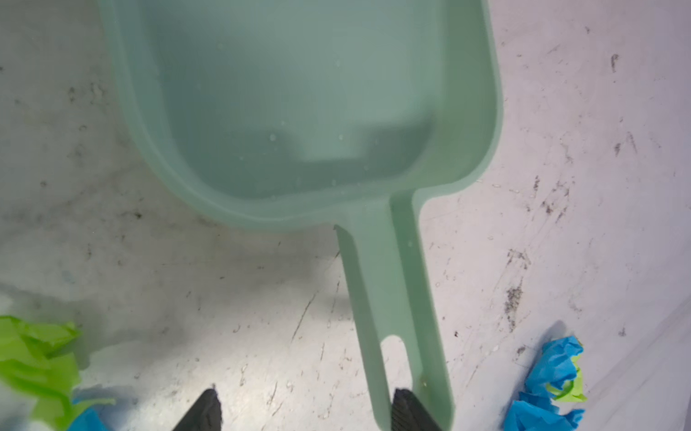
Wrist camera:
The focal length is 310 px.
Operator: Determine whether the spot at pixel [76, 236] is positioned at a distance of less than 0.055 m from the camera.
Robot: no
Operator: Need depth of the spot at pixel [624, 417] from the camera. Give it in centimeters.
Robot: 30.3 cm
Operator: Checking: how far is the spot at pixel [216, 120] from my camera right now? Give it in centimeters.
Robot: 10.8 cm
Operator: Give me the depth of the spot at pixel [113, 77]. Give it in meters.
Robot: 0.091 m
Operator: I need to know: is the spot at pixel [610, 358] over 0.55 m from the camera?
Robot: no
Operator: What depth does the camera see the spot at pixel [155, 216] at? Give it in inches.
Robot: 3.9 in
